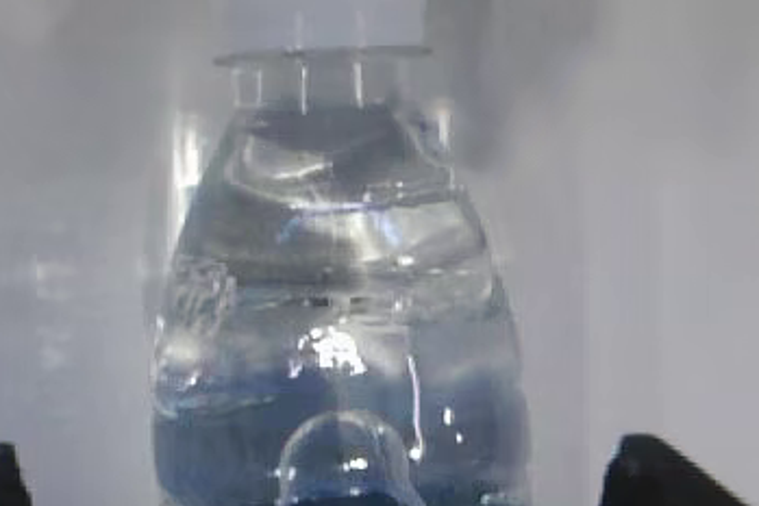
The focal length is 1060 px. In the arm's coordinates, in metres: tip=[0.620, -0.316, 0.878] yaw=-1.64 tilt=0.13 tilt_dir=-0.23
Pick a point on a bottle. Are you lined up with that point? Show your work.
Bottle: at (338, 331)
Where the gripper would land: (299, 352)
Gap right in the picture ≈ 0.006 m
Gap up in the picture ≈ 0.002 m
Picture right, in the arm's axes = (cos(yaw), sin(yaw)) = (cos(-1.64), sin(-1.64)) = (-0.069, -0.998)
Picture up, in the arm's axes = (-sin(yaw), cos(yaw)) = (0.998, -0.069)
Move = gap right * picture right + gap up * picture up = 0.006 * (-0.069, -0.998) + 0.002 * (0.998, -0.069) = (0.002, -0.006) m
Target = tip + move = (0.620, -0.316) + (0.002, -0.006) = (0.622, -0.322) m
Distance to move = sqrt(0.002^2 + (-0.006)^2) = 0.006 m
Lined up (within 0.02 m)? 0.006 < 0.02, so yes
